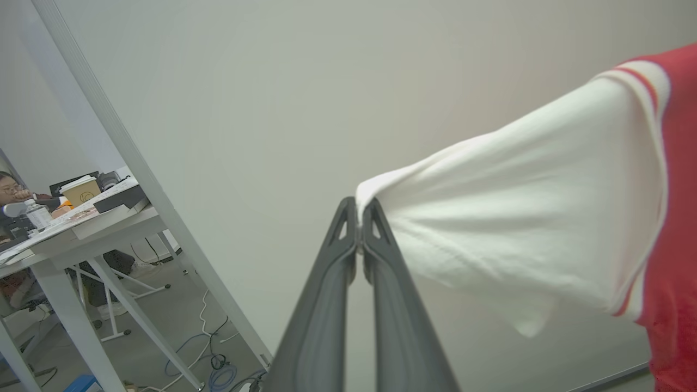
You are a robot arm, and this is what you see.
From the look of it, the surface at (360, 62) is 33 cm from the camera.
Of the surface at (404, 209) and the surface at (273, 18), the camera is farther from the surface at (273, 18).
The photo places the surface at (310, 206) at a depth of 41 cm.
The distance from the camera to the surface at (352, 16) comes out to 30 cm.
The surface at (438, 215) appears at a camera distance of 13 cm.
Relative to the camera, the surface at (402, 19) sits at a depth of 30 cm.
